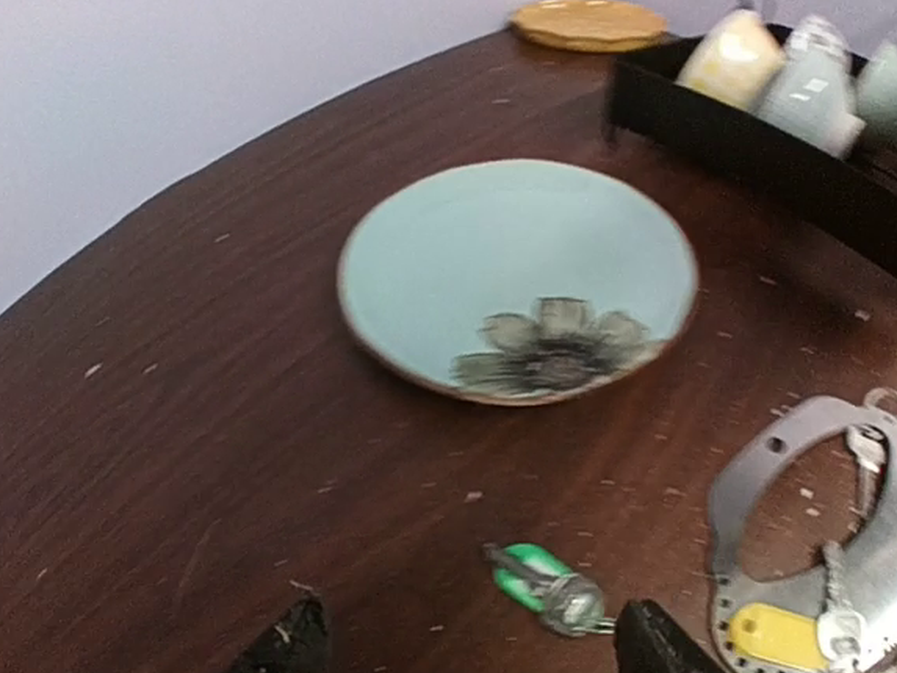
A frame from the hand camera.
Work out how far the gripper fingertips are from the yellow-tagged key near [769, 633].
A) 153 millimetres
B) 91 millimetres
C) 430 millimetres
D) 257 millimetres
A) 153 millimetres
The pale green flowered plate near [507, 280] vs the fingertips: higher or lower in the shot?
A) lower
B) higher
B) higher
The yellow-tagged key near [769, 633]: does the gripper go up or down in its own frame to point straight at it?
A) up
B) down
B) down
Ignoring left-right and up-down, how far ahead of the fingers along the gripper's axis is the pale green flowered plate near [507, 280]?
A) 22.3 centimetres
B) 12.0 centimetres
A) 22.3 centimetres
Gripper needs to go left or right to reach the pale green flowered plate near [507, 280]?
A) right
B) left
A) right
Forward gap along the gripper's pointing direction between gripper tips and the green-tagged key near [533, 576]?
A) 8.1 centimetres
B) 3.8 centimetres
A) 8.1 centimetres
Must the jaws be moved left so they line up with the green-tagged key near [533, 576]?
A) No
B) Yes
A) No
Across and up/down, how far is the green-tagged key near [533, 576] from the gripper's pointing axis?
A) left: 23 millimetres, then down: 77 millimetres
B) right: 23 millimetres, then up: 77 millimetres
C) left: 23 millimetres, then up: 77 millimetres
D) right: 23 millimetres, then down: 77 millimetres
D) right: 23 millimetres, then down: 77 millimetres
